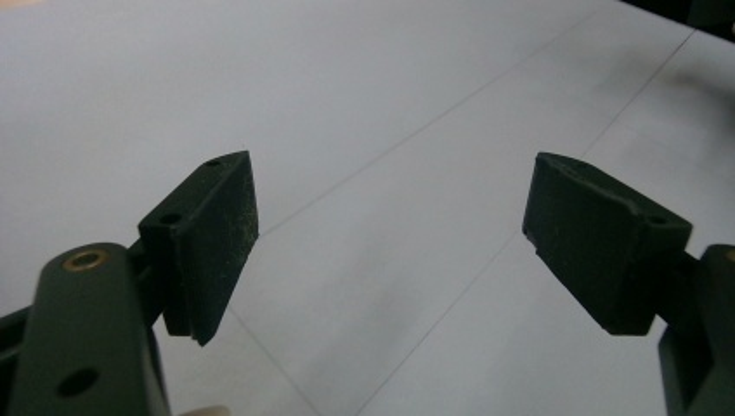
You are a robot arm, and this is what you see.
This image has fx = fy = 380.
Say which is nearer to the lens: the spot at 456,357 or the spot at 484,281.
Answer:
The spot at 456,357, it seems.
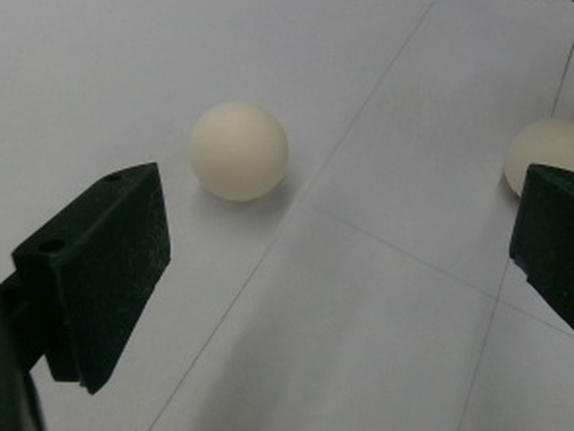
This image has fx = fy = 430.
Say which is nearer to the lens: the spot at 128,61 or the spot at 265,330.
Answer:
The spot at 265,330, it seems.
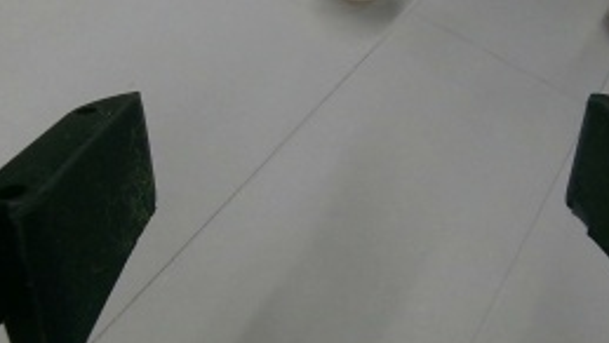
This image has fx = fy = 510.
Say which is nearer to the lens: the spot at 462,332 or the spot at 31,64.
Answer:
The spot at 462,332, it seems.
